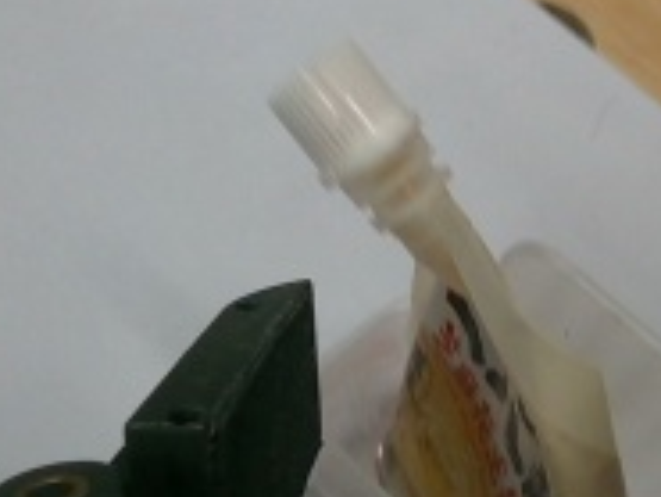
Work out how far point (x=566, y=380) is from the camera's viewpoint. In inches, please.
4.2 inches
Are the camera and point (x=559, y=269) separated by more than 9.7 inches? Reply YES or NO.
NO
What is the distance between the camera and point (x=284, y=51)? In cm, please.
32.9 centimetres
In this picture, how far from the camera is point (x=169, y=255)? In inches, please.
11.3 inches
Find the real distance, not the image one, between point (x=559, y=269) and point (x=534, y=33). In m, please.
0.180 metres
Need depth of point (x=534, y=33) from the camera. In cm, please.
33.6 centimetres
